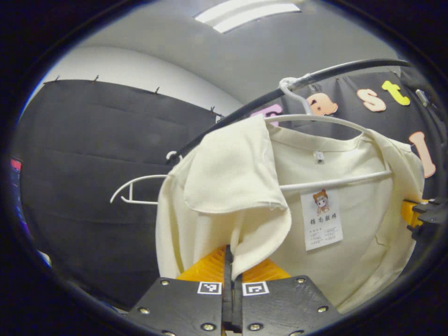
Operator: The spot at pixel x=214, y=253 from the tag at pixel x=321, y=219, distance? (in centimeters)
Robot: 13.1 cm
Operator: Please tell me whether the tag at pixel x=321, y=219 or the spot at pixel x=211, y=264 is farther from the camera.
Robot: the tag at pixel x=321, y=219
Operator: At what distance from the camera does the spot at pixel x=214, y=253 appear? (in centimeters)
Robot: 11.1 cm
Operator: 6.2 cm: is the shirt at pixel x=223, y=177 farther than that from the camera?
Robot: yep
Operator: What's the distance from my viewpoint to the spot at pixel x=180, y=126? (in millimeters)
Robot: 1160 mm
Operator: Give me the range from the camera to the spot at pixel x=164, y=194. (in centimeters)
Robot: 16.9 cm
